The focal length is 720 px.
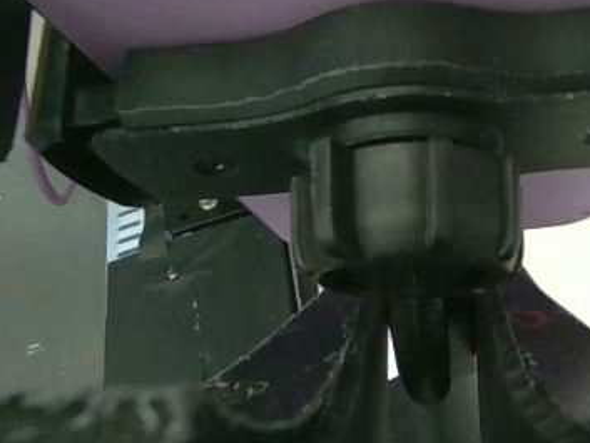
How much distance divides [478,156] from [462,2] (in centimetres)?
2.0

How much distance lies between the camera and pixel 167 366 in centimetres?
47.2

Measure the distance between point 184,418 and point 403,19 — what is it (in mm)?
62

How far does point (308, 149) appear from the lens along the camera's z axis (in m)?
0.10

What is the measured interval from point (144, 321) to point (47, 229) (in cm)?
12.7

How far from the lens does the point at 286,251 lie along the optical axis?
48.1 centimetres

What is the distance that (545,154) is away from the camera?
9.9 centimetres

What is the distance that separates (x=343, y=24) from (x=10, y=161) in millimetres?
581

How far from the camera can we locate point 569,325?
8.9cm

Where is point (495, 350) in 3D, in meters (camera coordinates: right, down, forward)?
(0.024, 0.016, 0.087)

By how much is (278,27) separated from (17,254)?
20.40 inches

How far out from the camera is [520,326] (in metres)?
0.09

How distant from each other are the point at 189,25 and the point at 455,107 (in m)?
0.04

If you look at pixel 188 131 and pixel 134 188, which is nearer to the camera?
pixel 188 131

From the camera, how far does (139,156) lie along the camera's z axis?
4.17 inches

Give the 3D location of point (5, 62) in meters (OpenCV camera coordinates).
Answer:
(-0.034, -0.019, 0.094)

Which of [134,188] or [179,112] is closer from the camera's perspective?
[179,112]

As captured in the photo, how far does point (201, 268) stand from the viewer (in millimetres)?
498

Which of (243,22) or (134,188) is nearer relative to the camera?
(243,22)

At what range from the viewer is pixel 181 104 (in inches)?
3.77

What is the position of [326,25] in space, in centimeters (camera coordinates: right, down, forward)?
(0.4, -2.4, 8.9)
